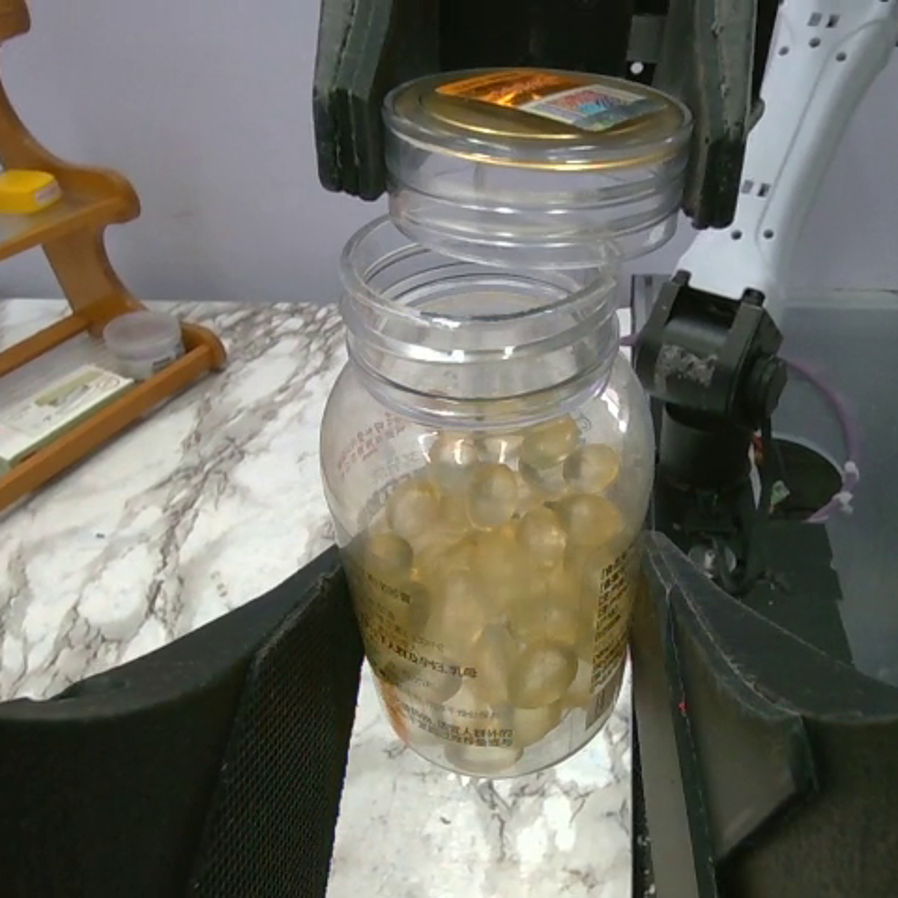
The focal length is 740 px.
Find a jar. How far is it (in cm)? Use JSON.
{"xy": [489, 434], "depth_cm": 9.1}
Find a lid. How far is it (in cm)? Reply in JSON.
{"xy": [519, 167], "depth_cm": 7.8}
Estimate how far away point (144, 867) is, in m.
0.062
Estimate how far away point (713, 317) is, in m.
0.434
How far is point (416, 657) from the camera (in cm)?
11.3
